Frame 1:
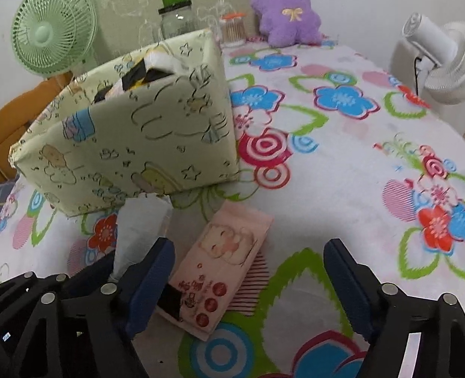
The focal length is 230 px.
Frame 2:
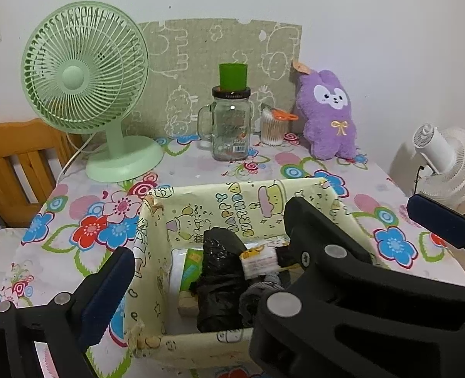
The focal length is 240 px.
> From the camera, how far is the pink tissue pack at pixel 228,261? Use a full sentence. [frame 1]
Looking through the camera, the pink tissue pack at pixel 228,261 is about 14.2 cm away.
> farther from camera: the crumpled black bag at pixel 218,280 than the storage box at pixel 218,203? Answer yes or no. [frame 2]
no
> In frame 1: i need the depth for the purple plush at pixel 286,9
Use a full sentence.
The purple plush at pixel 286,9 is at a depth of 35.6 cm.
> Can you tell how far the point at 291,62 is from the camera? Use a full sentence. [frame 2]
Seen from the camera, the point at 291,62 lies at a depth of 49.4 cm.
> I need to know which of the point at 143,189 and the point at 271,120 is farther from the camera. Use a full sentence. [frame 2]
Between the point at 143,189 and the point at 271,120, the more distant from the lens is the point at 271,120.
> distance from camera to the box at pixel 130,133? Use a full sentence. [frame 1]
Measured from the camera, the box at pixel 130,133 is 13.7 cm away.
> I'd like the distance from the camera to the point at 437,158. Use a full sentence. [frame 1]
The point at 437,158 is at a depth of 15.1 cm.
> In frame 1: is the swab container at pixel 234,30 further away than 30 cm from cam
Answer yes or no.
yes
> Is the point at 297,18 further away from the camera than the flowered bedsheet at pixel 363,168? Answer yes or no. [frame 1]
yes
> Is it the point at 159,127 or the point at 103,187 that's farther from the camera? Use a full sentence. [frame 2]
As for the point at 159,127 and the point at 103,187, the farther away is the point at 159,127.
